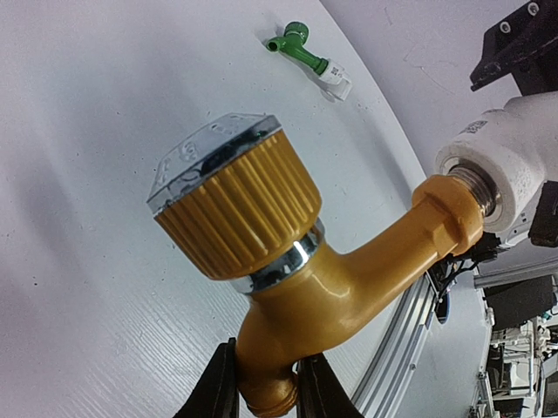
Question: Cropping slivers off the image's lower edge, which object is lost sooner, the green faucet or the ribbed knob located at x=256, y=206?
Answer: the ribbed knob

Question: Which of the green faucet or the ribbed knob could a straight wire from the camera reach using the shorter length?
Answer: the ribbed knob

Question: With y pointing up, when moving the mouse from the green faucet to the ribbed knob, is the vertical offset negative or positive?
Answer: negative

